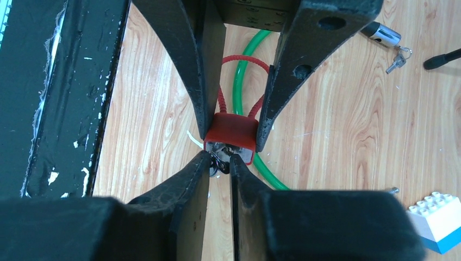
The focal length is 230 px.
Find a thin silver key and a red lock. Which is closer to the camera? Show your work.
Thin silver key: pixel (399, 62), depth: about 36.7 cm
Red lock: pixel (231, 135), depth: about 14.9 cm
Depths: 14.9 < 36.7
Answer: red lock
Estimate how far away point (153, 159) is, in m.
0.290
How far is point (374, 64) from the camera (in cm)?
36.0
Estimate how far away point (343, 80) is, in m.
0.348
